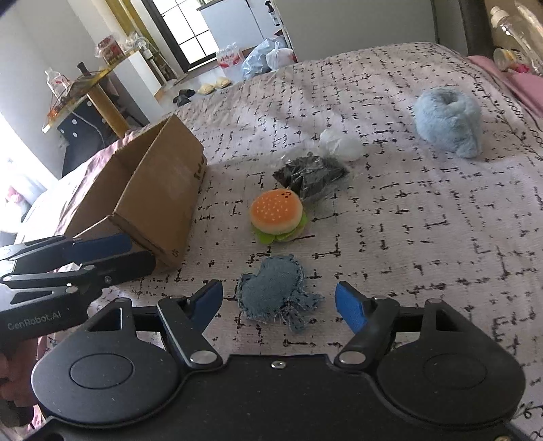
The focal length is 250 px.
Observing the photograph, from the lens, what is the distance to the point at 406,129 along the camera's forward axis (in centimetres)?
30.0

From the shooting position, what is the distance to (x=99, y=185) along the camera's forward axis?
33.1 centimetres

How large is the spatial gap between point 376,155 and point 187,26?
333.6 cm

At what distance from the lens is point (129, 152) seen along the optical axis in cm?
36.9

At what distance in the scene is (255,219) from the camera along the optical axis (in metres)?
0.240

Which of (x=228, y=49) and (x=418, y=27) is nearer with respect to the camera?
(x=418, y=27)

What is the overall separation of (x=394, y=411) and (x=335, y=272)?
0.181 m

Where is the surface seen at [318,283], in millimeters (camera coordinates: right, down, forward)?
(34, 51, 213)

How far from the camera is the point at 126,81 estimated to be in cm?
138.5

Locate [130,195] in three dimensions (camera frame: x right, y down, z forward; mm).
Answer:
(-144, -28, 217)

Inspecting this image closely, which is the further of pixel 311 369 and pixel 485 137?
pixel 485 137

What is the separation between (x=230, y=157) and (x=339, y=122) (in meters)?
0.177

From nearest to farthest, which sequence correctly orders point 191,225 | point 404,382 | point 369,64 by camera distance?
point 404,382 → point 191,225 → point 369,64

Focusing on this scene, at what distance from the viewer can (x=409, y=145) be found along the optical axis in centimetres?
28.0

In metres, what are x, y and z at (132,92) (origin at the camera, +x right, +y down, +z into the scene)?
(-1.066, -0.957, 1.447)

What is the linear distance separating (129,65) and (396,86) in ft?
6.427

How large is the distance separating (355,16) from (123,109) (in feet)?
5.235

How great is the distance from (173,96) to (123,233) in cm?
268.9

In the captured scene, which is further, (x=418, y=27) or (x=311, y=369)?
(x=418, y=27)

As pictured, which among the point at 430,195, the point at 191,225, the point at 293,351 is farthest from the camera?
the point at 191,225

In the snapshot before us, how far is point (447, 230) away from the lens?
19.5cm

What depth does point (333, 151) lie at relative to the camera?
0.277 metres

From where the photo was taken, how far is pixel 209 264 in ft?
0.871
